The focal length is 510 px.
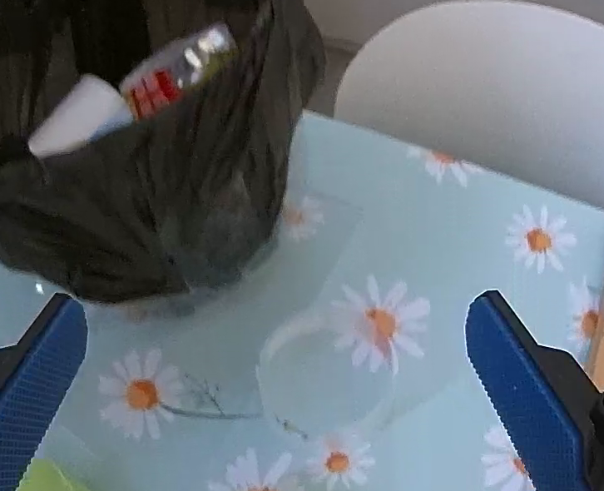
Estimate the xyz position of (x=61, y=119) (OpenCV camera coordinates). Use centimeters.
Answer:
(-17.7, -8.8, 33.7)

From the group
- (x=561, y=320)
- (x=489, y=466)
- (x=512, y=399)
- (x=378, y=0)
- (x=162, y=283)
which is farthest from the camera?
(x=378, y=0)

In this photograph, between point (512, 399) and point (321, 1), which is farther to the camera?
point (321, 1)

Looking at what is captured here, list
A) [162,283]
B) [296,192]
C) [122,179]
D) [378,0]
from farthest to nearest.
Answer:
[378,0]
[296,192]
[162,283]
[122,179]

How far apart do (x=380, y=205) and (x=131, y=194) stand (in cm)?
21.9

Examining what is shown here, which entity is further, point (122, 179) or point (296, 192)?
point (296, 192)

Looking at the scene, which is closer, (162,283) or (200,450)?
(162,283)

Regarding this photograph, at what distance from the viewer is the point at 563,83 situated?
374 millimetres

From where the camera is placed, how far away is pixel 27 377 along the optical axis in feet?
0.277

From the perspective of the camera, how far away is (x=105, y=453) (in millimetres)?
293

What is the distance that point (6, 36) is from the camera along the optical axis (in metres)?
0.299

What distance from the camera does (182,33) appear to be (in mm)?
362

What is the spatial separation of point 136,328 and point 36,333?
0.254m

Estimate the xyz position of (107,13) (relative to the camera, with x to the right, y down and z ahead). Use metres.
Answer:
(-0.148, -0.172, 0.339)

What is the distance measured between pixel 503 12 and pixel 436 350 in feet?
0.929

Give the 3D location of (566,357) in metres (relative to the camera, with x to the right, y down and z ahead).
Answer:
(0.051, 0.023, 0.089)

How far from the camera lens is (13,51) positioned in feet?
1.016

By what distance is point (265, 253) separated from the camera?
1.172ft

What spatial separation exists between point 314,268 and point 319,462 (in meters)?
0.131

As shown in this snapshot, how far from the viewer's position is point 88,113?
0.337 meters

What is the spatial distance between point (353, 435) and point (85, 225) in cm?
19.6

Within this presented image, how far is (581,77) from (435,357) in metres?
0.259

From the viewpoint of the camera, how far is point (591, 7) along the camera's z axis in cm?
100.7
